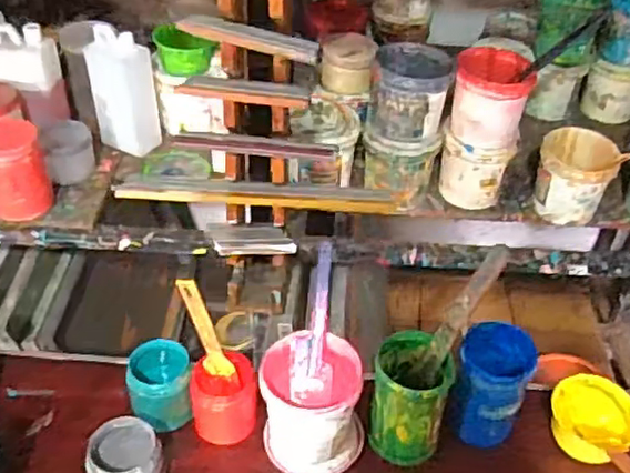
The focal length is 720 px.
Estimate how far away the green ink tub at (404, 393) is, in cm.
92.7
